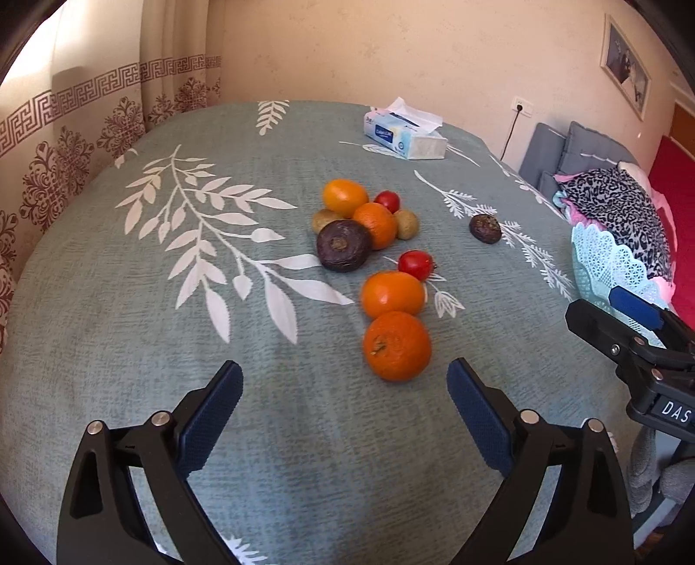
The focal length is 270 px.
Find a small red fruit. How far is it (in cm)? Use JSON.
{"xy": [415, 264], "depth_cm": 19.8}
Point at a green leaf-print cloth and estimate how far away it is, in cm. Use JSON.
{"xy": [130, 326], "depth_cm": 14.1}
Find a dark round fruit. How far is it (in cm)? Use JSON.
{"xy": [343, 245], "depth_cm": 19.5}
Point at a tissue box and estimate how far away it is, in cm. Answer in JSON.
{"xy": [405, 135], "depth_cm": 35.5}
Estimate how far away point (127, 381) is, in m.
0.116
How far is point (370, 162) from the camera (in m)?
0.340
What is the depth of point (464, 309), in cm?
20.0
